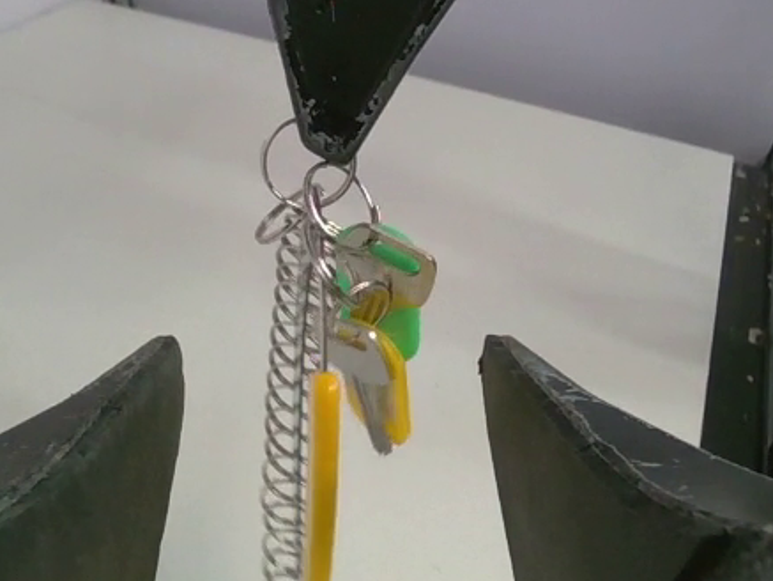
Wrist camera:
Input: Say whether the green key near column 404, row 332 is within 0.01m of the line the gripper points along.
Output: no
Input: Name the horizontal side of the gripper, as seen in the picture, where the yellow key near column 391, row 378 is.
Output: right
